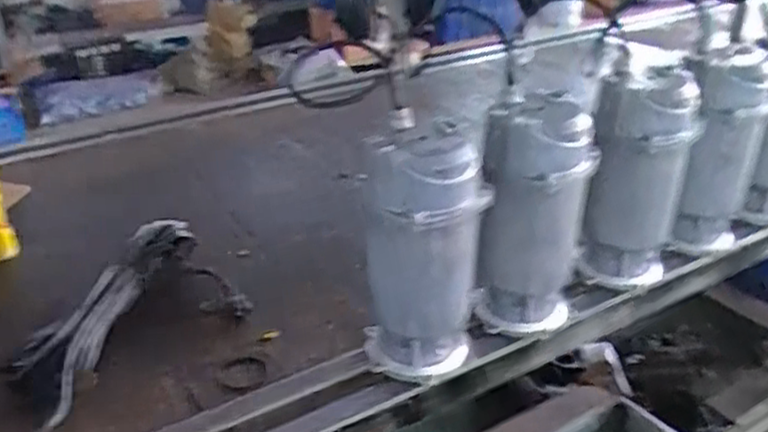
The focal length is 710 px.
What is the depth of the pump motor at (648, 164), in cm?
95.4
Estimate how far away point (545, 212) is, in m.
0.82
